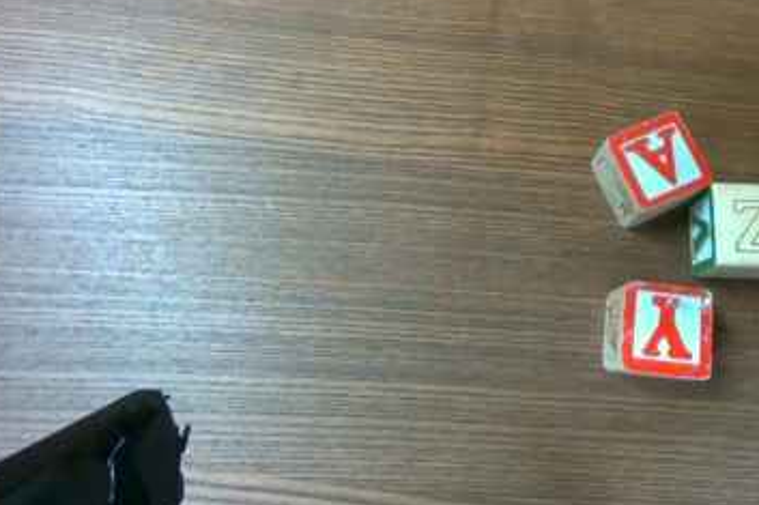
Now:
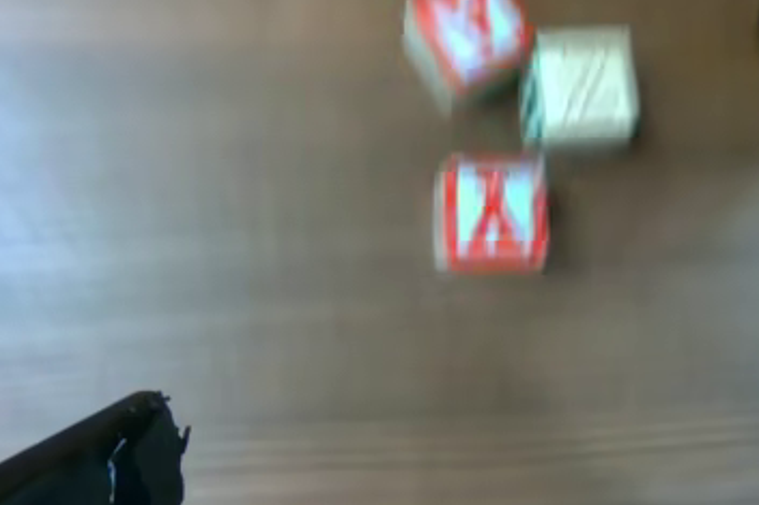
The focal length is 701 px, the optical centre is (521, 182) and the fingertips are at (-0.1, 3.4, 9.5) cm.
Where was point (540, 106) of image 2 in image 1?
[712, 243]
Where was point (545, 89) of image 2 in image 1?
[717, 229]
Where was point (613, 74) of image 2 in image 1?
out of view
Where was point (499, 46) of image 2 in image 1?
[680, 189]
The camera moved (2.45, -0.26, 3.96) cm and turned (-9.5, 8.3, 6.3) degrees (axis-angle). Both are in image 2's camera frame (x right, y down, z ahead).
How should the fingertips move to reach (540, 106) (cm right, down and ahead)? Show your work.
In image 1: (712, 243)
Lens distortion: small
Corrected for the turn = (712, 243) rotated by (9.5, -8.3, -6.3) degrees = (606, 111)
Disparity in x = 606 - 540 = 66 px
Pixels from centre = 606 - 521 = 85 px
Depth = (focal length · move right - pixels from centre · move ahead) / disparity = (701 · 2.45 - 85 · 3.96) / 66 = (1717.45 - 336.6) / 66 = 1380.85 / 66 = 20.9 cm
Right of the camera = (x - centre x) · depth / focal length = (540 - 521) · 20.9 / 701 = 0.6 cm
Down from the camera = (y - centre y) · depth / focal length = (106 - 182) · 20.9 / 701 = -2.3 cm
From the fingertips = (right, down, depth) - fingertips = (0.6, -2.3, 20.9) - (-0.1, 3.4, 9.5) = (0.7, -5.7, 11.4) cm
If I closed now, would that point be between the fingertips? no
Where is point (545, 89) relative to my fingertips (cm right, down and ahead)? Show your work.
In image 1: (717, 229)
Lens distortion: small
Corrected for the turn = (717, 229) rotated by (9.5, -8.3, -6.3) degrees = (609, 97)
Disparity in x = 609 - 545 = 64 px
Pixels from centre = 609 - 521 = 88 px
Depth = (focal length · move right - pixels from centre · move ahead) / disparity = (701 · 2.45 - 88 · 3.96) / 64 = (1717.45 - 348.48) / 64 = 1368.97 / 64 = 21.4 cm
Right of the camera = (x - centre x) · depth / focal length = (545 - 521) · 21.4 / 701 = 0.7 cm
Down from the camera = (y - centre y) · depth / focal length = (89 - 182) · 21.4 / 701 = -2.8 cm
From the fingertips = (right, down, depth) - fingertips = (0.7, -2.8, 21.4) - (-0.1, 3.4, 9.5) = (0.8, -6.2, 11.9) cm
If I closed now, would that point be between the fingertips? no
